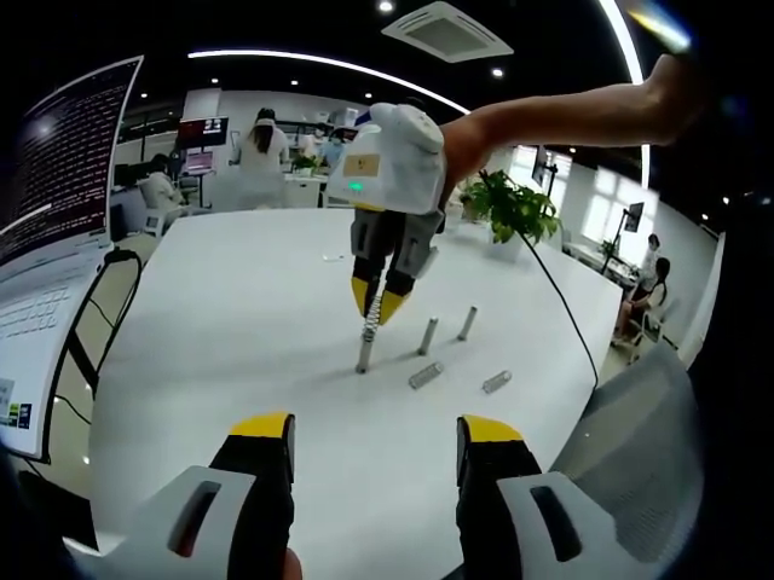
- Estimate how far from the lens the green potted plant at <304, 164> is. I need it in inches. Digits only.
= 124.2
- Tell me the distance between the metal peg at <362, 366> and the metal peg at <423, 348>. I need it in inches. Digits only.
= 3.7
